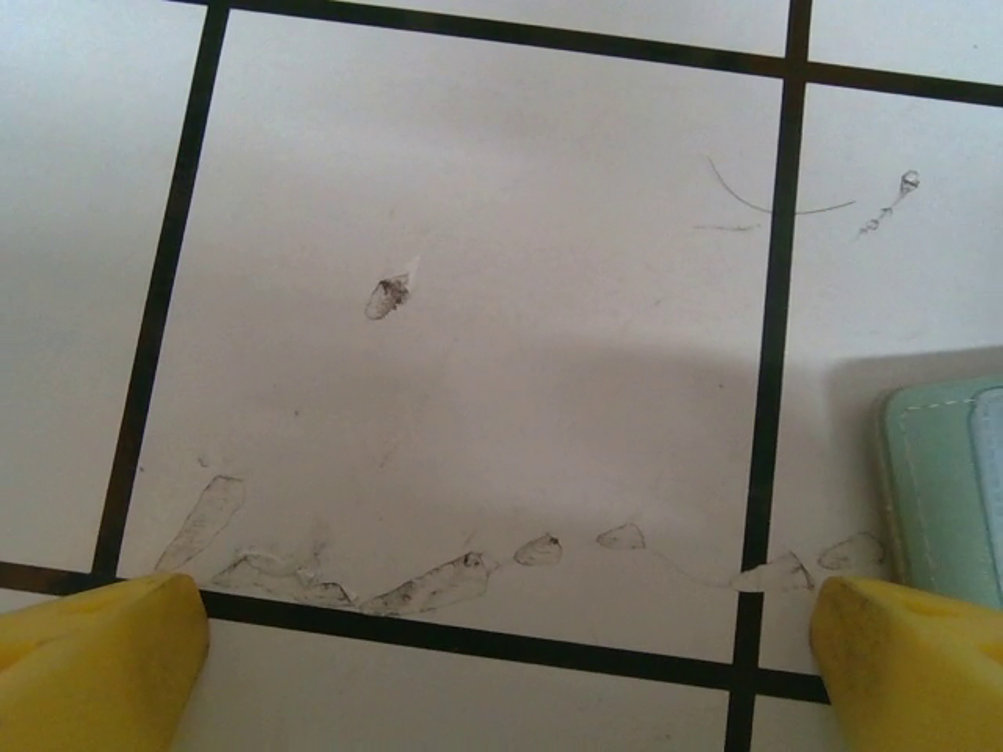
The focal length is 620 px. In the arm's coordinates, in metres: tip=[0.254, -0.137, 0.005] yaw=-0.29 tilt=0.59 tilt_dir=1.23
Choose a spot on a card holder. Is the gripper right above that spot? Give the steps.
Card holder: pixel (948, 486)
Where the gripper would land: (507, 603)
Offset right in the image ≈ 0.069 m
Offset up in the image ≈ 0.018 m
Image right, in the arm's axes = (cos(yaw), sin(yaw)) = (cos(-0.29), sin(-0.29)) = (0.958, -0.286)
Image up, in the arm's axes = (-sin(yaw), cos(yaw)) = (0.286, 0.958)
Move = offset right × image right + offset up × image up = 0.069 × (0.958, -0.286) + 0.018 × (0.286, 0.958) = (0.071, -0.002) m
New position = tip + move = (0.254, -0.137) + (0.071, -0.002) = (0.325, -0.139) m
Length of the move = √(0.071² + (-0.002)²) = 0.071 m
Lined up (within 0.02 m)? 0.071 ≥ 0.02, so no
